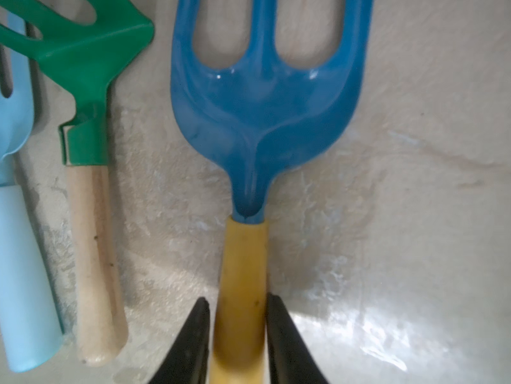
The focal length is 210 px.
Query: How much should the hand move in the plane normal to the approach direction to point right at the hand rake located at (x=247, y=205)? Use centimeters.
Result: right: 0.3 / up: 4.5
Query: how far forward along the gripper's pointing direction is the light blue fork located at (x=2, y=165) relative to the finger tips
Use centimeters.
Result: 4.5
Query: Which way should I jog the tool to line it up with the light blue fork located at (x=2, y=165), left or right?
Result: left
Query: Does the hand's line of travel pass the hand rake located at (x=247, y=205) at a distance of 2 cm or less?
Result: no
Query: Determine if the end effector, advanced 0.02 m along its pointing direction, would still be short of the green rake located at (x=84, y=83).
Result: yes
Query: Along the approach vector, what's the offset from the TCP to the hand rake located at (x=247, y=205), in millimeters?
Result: 8
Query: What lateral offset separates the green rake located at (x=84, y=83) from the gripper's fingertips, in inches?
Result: left: 2.8
